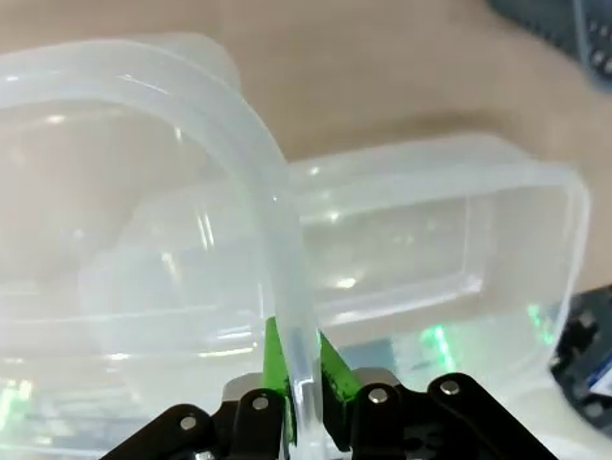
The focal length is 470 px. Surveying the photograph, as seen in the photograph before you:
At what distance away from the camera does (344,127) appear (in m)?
0.332

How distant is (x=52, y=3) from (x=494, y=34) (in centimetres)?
30.3

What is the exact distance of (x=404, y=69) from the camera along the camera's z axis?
311mm

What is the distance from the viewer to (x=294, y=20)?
11.27 inches

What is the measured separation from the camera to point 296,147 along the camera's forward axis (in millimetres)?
337

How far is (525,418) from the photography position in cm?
45.4

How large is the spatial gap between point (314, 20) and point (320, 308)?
24.7 cm

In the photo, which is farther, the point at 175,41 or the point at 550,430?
the point at 550,430

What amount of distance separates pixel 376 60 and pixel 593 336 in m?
1.638

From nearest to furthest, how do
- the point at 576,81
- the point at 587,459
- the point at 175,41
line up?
the point at 175,41
the point at 576,81
the point at 587,459

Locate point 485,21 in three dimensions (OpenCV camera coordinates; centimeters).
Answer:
(12.6, -14.6, 29.5)

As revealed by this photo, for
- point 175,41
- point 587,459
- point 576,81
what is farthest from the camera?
point 587,459

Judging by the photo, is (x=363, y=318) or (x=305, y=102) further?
(x=363, y=318)

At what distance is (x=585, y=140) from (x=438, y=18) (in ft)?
0.571

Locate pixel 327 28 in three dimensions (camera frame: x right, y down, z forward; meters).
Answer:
(0.015, -0.132, 0.292)

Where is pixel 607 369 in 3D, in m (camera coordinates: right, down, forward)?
(1.029, 0.465, 1.339)

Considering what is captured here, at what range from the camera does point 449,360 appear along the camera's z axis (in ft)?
1.468

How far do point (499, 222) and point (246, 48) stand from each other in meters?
0.250

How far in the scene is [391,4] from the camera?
285 millimetres

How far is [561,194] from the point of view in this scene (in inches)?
10.75

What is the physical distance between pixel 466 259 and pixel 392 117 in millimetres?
157

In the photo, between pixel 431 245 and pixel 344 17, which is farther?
pixel 431 245

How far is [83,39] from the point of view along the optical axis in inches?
10.84
